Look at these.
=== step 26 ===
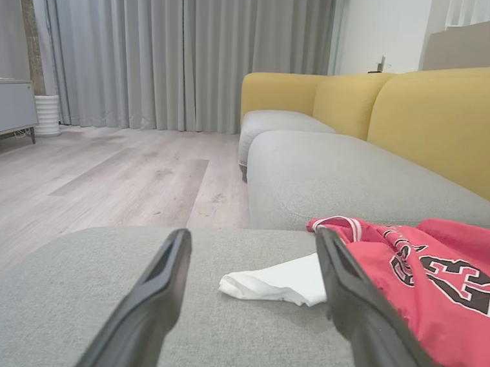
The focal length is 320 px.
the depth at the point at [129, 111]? approx. 365 cm
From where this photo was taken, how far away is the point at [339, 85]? approx. 216 cm
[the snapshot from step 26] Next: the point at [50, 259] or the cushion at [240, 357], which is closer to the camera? the cushion at [240, 357]
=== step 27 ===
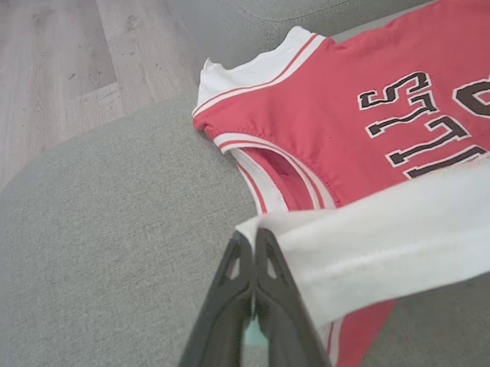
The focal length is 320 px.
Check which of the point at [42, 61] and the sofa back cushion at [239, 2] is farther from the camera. the point at [42, 61]
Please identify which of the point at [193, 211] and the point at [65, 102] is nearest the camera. the point at [193, 211]
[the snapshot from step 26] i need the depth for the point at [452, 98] approx. 102 cm
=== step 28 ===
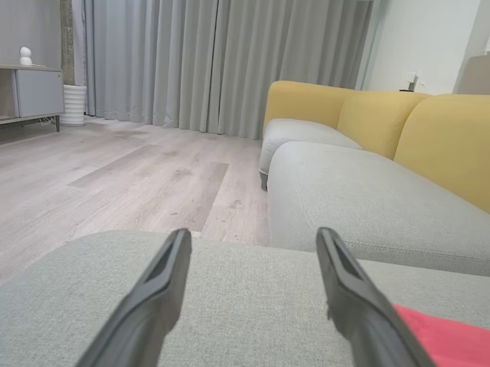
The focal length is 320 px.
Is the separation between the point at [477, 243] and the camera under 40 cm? no
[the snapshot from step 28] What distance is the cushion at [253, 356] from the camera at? approx. 23 cm
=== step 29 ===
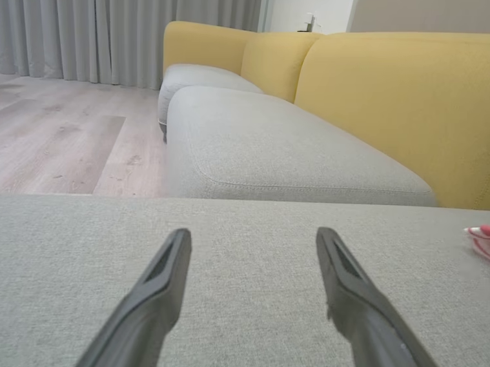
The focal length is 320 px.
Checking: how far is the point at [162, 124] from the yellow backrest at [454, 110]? approx. 143 cm
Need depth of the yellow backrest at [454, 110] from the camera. approx. 72 cm
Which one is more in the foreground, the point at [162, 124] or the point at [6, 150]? the point at [6, 150]
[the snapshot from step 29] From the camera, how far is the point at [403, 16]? approx. 137 cm
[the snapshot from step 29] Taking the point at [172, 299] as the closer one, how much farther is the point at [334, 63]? approx. 120 cm
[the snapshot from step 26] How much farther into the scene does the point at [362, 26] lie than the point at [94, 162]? approx. 46 cm
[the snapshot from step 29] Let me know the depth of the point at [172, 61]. approx. 280 cm
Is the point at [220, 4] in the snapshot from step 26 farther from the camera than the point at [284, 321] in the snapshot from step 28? yes
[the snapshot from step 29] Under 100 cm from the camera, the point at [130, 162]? no
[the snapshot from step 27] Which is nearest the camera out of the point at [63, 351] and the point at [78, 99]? the point at [63, 351]
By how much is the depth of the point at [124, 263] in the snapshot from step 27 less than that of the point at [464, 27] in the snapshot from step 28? 145 cm
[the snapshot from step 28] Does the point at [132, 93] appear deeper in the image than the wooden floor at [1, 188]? yes
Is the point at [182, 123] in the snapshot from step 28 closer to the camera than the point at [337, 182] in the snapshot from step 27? no
